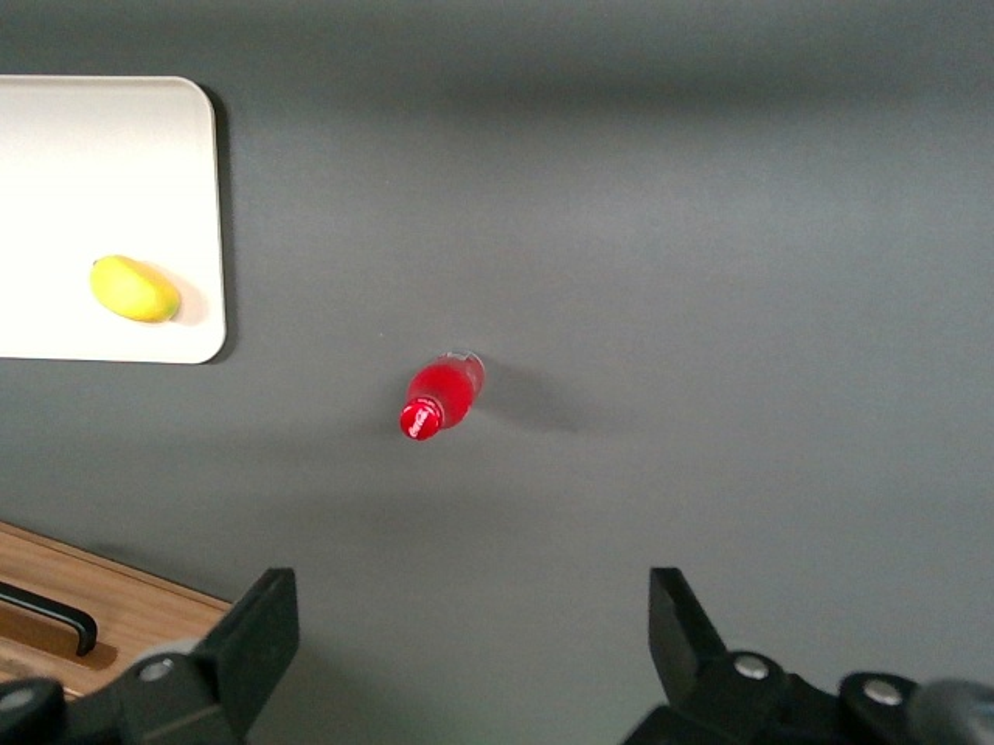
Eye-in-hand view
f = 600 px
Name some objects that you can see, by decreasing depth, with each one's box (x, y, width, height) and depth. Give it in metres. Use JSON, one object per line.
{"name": "wooden drawer", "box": [0, 523, 230, 174], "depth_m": 0.587}
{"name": "white tray", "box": [0, 76, 225, 287], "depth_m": 0.571}
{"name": "yellow mango", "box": [90, 255, 90, 68], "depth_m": 0.546}
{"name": "red bottle", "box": [399, 351, 86, 90], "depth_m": 0.442}

